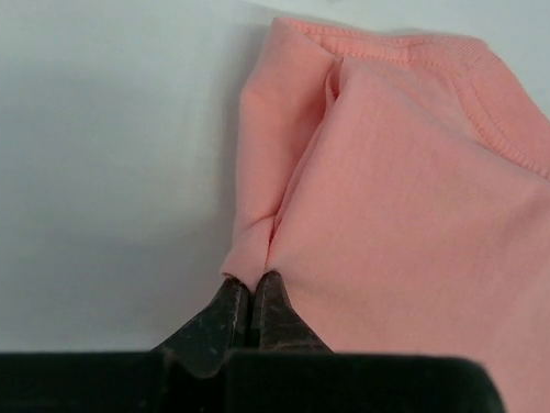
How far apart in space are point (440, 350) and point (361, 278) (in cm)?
5.5

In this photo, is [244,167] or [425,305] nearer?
[244,167]

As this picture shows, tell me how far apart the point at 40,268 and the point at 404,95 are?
148 mm

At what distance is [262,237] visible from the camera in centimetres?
14.4

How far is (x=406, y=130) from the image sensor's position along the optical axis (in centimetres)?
16.2

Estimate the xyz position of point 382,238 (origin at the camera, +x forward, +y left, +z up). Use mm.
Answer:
(164, -41, -12)

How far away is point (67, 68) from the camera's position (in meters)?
0.151

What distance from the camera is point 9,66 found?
0.147 metres

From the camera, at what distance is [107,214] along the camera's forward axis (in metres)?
0.158

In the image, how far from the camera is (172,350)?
0.257 feet

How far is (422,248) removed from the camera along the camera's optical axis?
0.171 meters

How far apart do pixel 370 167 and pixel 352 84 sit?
30 millimetres

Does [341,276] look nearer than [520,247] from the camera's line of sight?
Yes

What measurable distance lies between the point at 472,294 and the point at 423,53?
0.336ft

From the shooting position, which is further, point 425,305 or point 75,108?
point 425,305

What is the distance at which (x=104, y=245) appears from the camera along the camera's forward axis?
6.23 inches

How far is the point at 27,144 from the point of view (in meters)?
0.150

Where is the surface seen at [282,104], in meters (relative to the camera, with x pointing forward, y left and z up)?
(0.154, -0.003, 0.035)

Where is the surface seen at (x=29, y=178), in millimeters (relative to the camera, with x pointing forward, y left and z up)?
(151, 86, 10)

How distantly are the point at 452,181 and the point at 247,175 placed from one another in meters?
0.082

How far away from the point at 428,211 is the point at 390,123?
0.038 m
